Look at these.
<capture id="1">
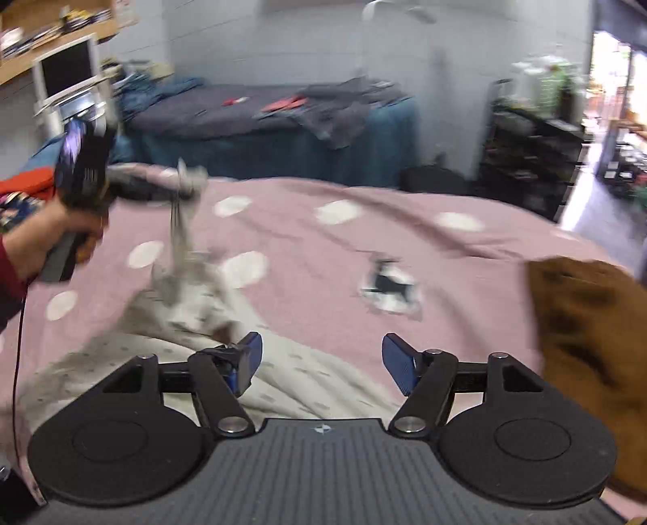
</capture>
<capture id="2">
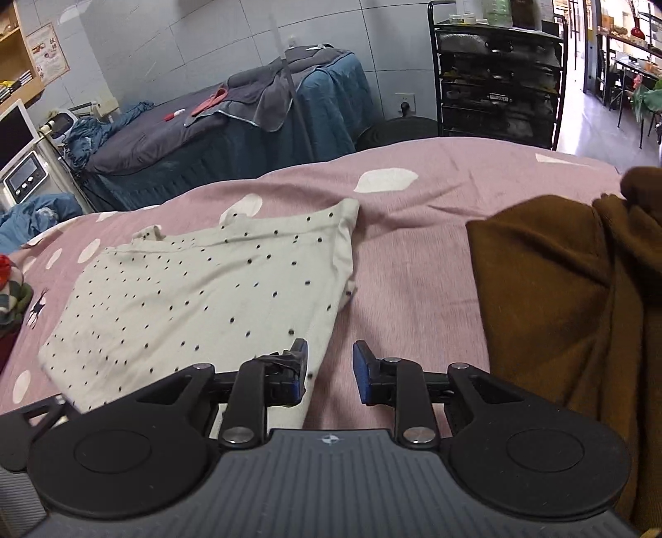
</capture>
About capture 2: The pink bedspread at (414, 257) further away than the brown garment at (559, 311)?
yes
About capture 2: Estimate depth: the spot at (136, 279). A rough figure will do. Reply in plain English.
35 centimeters from the camera.
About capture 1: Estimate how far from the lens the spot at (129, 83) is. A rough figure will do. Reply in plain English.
Estimated at 139 centimeters.
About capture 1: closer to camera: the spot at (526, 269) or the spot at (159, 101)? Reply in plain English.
The spot at (526, 269) is in front.
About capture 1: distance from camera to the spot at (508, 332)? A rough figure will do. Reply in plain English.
The spot at (508, 332) sits about 24 centimeters away.
